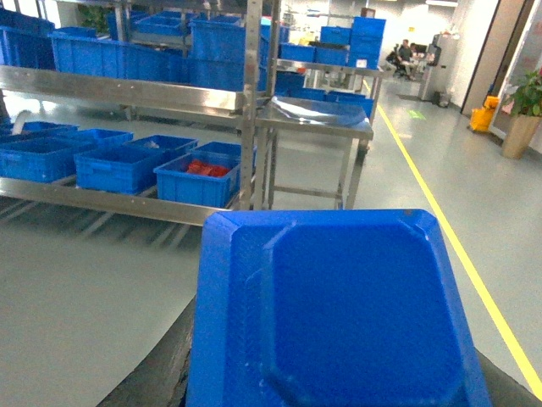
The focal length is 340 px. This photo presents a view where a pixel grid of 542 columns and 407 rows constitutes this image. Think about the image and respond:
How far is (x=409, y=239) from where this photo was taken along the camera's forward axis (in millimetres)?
64

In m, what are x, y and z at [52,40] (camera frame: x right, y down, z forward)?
(-0.960, -0.727, 1.442)

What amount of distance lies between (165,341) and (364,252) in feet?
0.15

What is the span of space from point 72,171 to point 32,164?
0.632ft

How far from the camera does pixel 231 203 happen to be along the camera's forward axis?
1.76m

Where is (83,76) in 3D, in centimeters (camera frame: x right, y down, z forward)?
(-82.2, -56.6, 142.5)

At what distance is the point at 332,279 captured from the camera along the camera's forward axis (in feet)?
0.21

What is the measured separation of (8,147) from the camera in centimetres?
173.2

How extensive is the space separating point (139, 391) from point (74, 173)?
2119 millimetres

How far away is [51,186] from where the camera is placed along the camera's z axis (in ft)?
5.55

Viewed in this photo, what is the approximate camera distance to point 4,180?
66.84 inches

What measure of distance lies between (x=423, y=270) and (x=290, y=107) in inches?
74.71

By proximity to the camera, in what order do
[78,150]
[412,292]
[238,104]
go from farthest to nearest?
[78,150], [238,104], [412,292]

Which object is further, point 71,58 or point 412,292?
point 71,58

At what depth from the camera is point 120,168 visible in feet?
5.55

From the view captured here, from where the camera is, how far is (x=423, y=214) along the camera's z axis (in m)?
0.07

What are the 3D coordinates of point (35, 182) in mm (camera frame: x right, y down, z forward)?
(-1216, -144, 1699)

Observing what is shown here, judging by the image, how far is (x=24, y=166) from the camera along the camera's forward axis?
5.533 ft

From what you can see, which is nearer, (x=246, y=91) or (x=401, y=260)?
(x=401, y=260)

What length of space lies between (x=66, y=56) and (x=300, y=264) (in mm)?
1819

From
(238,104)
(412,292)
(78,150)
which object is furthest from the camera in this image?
(78,150)

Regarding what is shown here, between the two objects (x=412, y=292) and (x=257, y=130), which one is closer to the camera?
(x=412, y=292)
